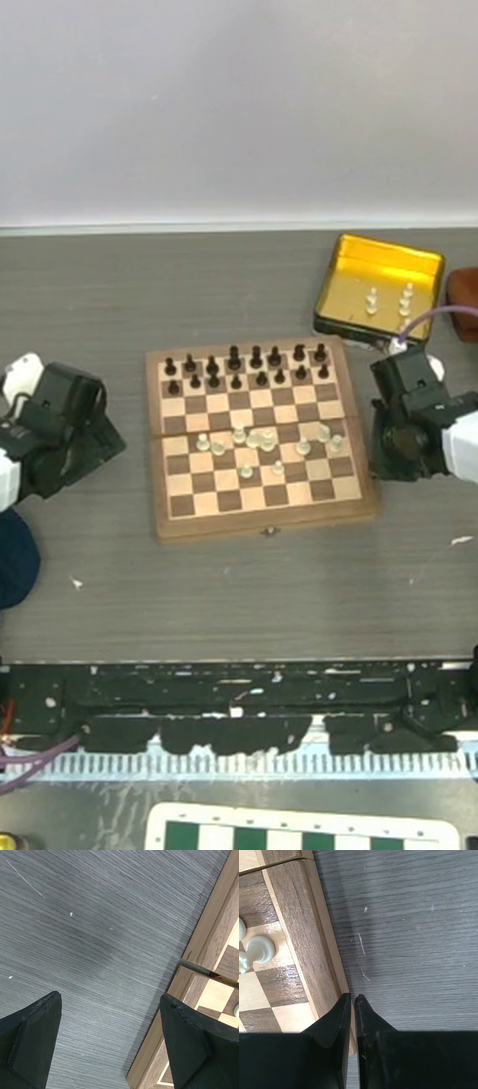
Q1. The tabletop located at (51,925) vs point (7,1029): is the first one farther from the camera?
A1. Yes

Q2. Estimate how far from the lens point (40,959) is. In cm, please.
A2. 17.9 cm

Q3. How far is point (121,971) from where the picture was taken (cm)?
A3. 20.3 cm

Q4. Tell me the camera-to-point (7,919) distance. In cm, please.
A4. 16.4 cm

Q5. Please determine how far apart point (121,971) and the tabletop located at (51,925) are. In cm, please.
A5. 7.5 cm

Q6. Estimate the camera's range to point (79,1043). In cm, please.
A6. 21.1 cm

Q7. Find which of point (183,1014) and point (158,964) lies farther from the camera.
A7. Point (158,964)

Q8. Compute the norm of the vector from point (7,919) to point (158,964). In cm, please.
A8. 13.8 cm

